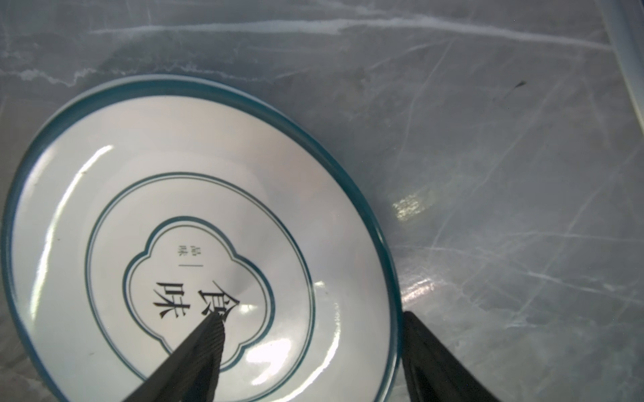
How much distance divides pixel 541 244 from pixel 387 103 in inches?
3.83

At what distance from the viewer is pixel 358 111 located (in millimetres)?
105

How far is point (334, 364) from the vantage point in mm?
109

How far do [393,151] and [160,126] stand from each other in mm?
102

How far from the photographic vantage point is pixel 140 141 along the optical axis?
0.314 feet

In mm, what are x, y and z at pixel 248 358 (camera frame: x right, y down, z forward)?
(-34, 79, 117)

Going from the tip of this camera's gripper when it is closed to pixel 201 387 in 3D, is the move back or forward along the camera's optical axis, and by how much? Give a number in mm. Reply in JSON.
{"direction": "back", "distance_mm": 17}

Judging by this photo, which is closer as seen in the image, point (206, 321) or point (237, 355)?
point (206, 321)

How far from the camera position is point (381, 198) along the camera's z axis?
4.40 inches

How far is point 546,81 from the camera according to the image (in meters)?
0.096

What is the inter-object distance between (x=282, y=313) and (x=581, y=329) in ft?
0.494

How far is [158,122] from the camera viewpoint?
0.303ft

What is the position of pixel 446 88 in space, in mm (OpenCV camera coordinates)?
(59, -44, 100)

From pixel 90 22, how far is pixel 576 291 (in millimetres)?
268

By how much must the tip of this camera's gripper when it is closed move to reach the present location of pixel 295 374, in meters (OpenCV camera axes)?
(-0.009, 0.036, 0.021)

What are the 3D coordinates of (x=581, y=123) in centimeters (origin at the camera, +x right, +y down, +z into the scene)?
(11.5, -2.9, 9.7)

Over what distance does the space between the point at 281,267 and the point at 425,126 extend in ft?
0.298

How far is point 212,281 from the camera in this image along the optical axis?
0.109m

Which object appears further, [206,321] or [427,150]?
[427,150]

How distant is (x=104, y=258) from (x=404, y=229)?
149 millimetres

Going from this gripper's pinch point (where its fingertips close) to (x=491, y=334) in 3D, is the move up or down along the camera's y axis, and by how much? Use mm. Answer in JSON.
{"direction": "down", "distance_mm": 19}

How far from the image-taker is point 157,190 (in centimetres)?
10.2

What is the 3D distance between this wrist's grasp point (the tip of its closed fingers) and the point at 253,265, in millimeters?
36

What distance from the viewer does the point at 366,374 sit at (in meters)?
0.103
